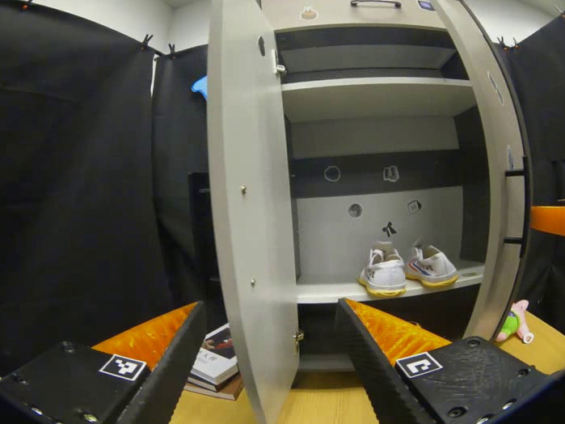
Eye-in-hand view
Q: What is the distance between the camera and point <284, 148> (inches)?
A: 17.3 in.
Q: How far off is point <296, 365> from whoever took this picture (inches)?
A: 18.7 in.
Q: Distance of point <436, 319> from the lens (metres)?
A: 0.530 m.
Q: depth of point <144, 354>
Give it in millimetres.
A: 84 mm.
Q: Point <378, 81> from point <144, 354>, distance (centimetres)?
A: 53.6 cm.
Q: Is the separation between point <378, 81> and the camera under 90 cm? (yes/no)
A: Yes.
